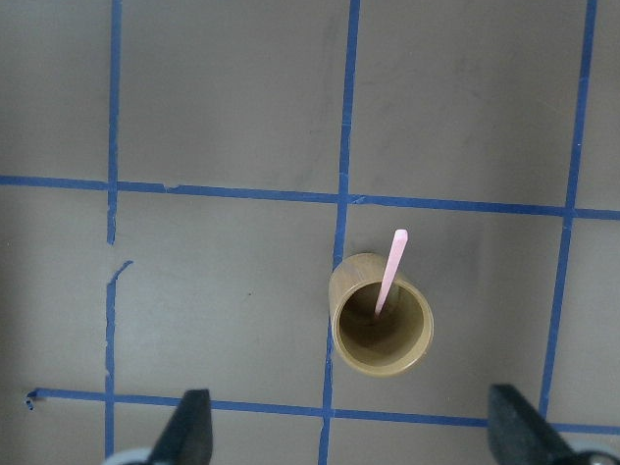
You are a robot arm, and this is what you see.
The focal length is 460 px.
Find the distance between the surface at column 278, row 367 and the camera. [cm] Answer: 50.2 centimeters
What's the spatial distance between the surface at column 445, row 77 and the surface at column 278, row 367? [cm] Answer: 35.2 centimeters
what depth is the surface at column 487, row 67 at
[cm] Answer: 45.7 centimeters
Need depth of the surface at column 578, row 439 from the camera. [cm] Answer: 50.4 centimeters
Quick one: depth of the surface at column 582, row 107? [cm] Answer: 45.9 centimeters
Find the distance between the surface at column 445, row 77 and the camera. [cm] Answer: 45.9 centimeters
